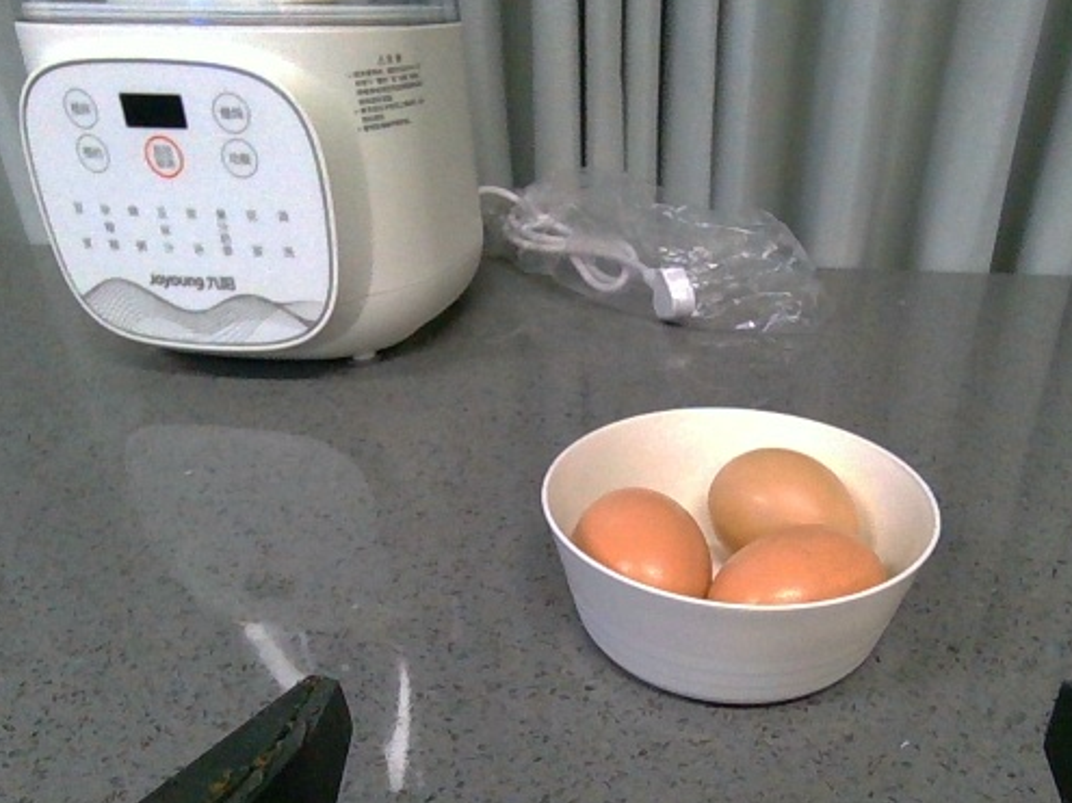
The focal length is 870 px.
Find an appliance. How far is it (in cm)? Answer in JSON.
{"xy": [252, 159], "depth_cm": 38.9}
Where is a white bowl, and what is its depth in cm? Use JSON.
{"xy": [700, 650], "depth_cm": 22.9}
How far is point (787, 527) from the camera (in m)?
0.273
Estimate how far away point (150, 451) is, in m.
0.391
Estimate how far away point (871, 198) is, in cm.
66.1
